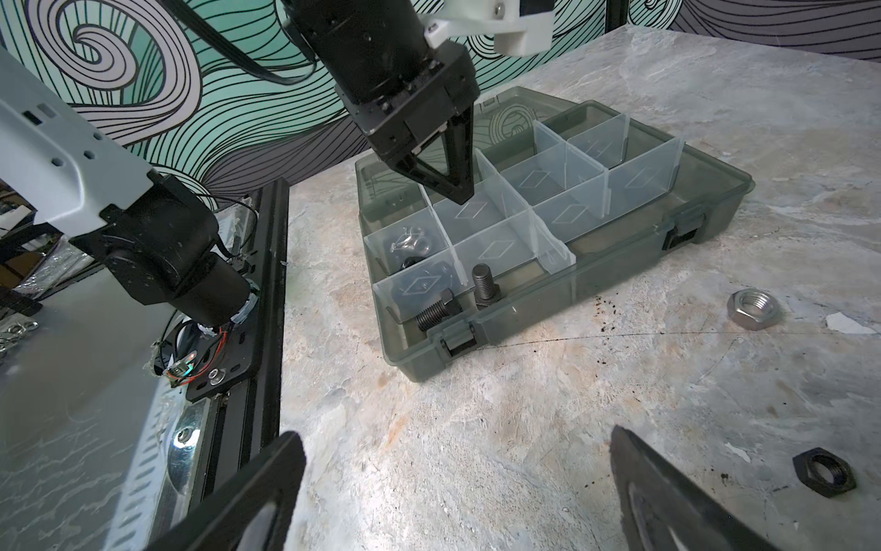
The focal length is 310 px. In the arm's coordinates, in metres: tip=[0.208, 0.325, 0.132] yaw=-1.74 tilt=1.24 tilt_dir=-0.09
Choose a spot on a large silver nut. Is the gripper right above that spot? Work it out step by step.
Large silver nut: at (754, 308)
Going straight down, the gripper lands at: (502, 515)
Gap right in the picture: about 0.186 m
Gap up in the picture: about 0.097 m
Picture right, in the arm's axes = (cos(yaw), sin(yaw)) = (cos(-1.74), sin(-1.74)) = (-0.168, -0.986)
Picture up, in the arm's axes = (-sin(yaw), cos(yaw)) = (0.986, -0.168)
Move = gap right * picture right + gap up * picture up = 0.186 * (-0.168, -0.986) + 0.097 * (0.986, -0.168) = (0.064, -0.200) m
New position = tip + move = (0.208, 0.325) + (0.064, -0.200) = (0.272, 0.125) m
Length of the move = sqrt(0.064^2 + (-0.200)^2) = 0.210 m
Lined up (within 0.02 m)? 0.210 >= 0.02, so no
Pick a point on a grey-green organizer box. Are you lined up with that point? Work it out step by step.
Grey-green organizer box: at (619, 249)
Going straight down, the gripper lands at: (502, 515)
Gap right in the picture: about 0.108 m
Gap up in the picture: about 0.135 m
Picture right, in the arm's axes = (cos(yaw), sin(yaw)) = (cos(-1.74), sin(-1.74)) = (-0.168, -0.986)
Picture up, in the arm's axes = (-sin(yaw), cos(yaw)) = (0.986, -0.168)
Move = gap right * picture right + gap up * picture up = 0.108 * (-0.168, -0.986) + 0.135 * (0.986, -0.168) = (0.115, -0.129) m
New position = tip + move = (0.208, 0.325) + (0.115, -0.129) = (0.323, 0.196) m
Length of the move = sqrt(0.115^2 + (-0.129)^2) = 0.173 m
Lined up (within 0.02 m)? 0.173 >= 0.02, so no
